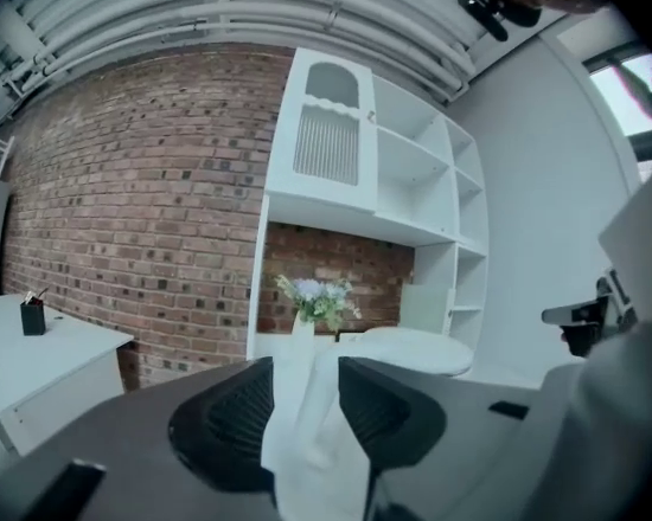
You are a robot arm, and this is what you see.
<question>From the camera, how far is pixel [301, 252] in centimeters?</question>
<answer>76.2cm.</answer>
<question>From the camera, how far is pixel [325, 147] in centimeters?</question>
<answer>45.9cm.</answer>
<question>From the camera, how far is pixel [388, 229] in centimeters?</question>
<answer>62.1cm.</answer>
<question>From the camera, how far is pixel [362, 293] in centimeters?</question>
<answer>85.0cm.</answer>
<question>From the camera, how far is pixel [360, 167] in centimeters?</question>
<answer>48.2cm.</answer>
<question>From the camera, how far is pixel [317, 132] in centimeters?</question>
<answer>45.3cm.</answer>
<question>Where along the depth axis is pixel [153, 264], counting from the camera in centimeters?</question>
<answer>55.1cm.</answer>
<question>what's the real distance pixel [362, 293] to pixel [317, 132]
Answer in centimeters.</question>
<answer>68.6cm.</answer>
